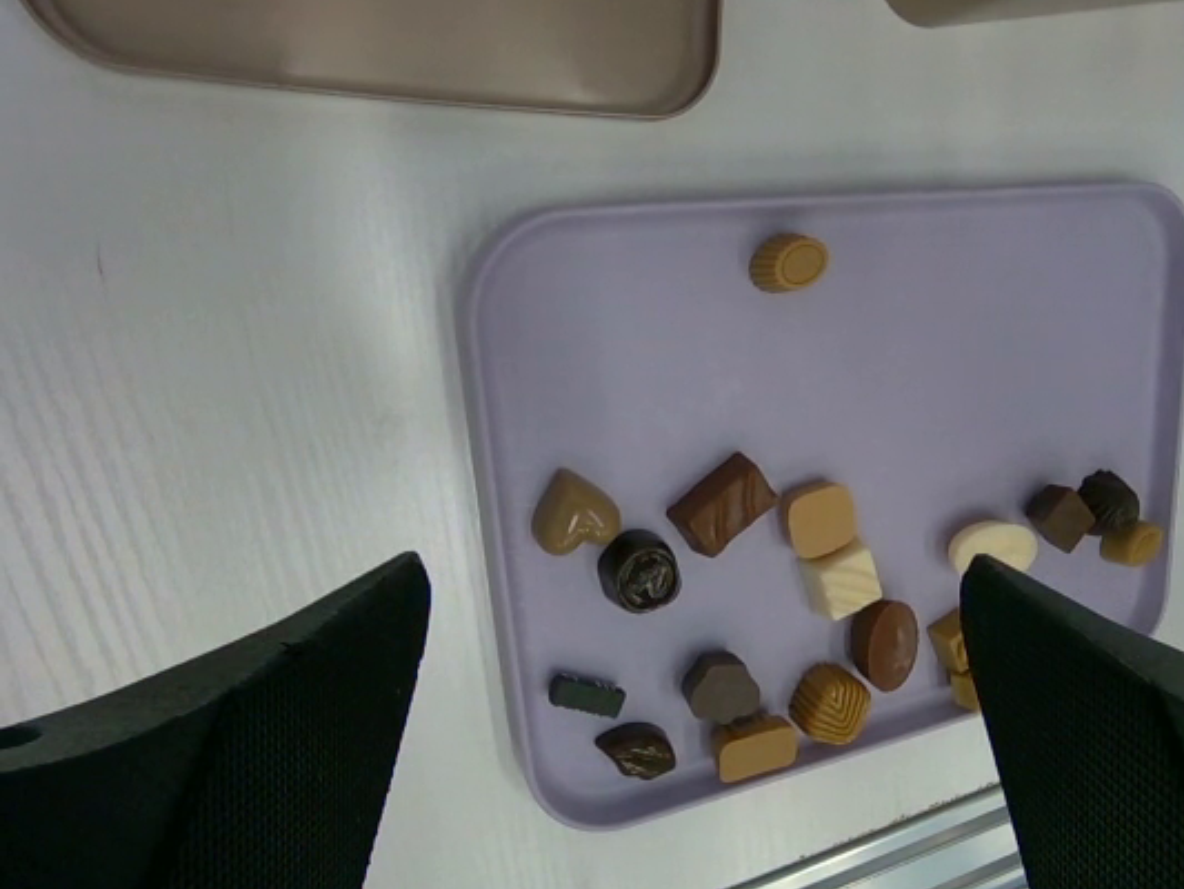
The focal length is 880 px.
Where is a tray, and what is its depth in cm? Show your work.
Pixel: (560, 21)
Edge pixels: (43, 24), (718, 24)
Apparent span = 718 - 43 = 675 px
True span ≈ 18.3 cm
Distance from the camera = focal length × true span / apparent span = 880 × 18.3 / 675 = 23.9 cm
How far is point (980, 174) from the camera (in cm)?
33.3
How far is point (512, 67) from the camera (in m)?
0.26
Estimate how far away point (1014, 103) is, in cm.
33.2
